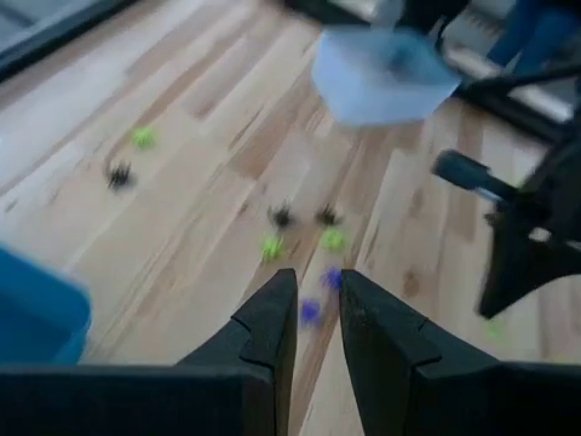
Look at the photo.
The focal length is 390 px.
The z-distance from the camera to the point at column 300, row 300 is 36.7 centimetres.
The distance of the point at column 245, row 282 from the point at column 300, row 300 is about 5.5 centimetres.
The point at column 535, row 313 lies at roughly 45.0 centimetres from the camera.
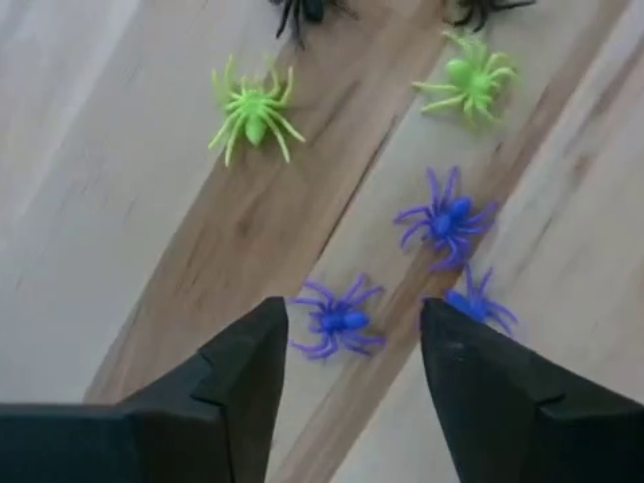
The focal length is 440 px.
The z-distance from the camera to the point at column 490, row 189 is 14.5 centimetres.
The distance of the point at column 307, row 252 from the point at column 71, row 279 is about 7.7 centimetres.
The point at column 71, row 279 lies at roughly 13.9 centimetres from the camera.
